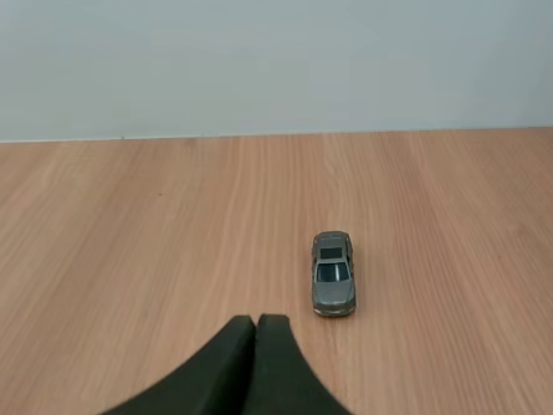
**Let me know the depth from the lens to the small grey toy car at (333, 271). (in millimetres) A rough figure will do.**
approximately 289 mm

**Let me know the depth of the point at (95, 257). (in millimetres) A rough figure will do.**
approximately 348 mm

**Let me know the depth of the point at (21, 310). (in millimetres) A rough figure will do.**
approximately 311 mm

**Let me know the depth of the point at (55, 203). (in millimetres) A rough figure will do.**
approximately 409 mm

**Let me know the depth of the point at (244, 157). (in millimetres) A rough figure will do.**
approximately 451 mm

